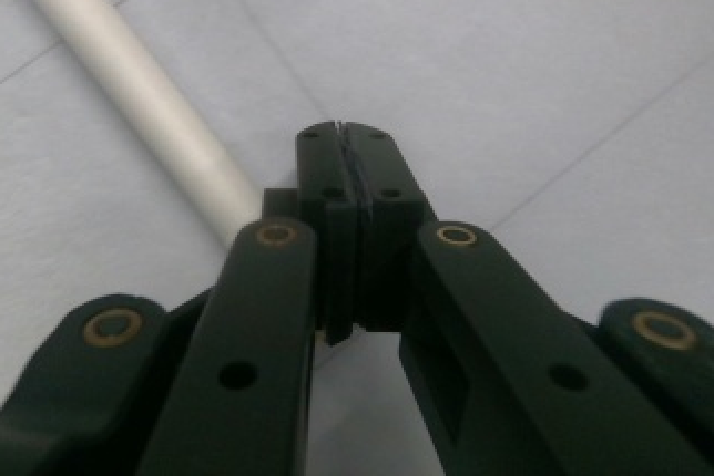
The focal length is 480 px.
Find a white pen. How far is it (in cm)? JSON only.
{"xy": [136, 83], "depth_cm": 10.7}
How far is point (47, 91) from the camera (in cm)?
10.5
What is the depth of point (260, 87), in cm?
10.9
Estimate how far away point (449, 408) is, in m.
0.070
